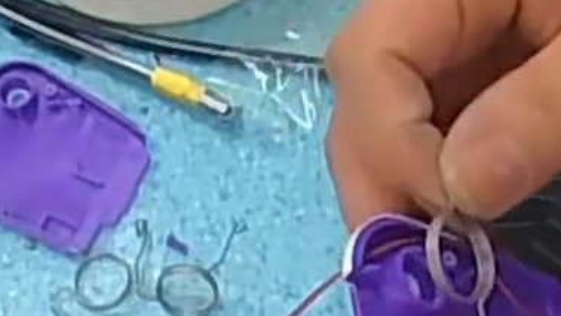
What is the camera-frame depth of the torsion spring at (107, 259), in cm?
32.2
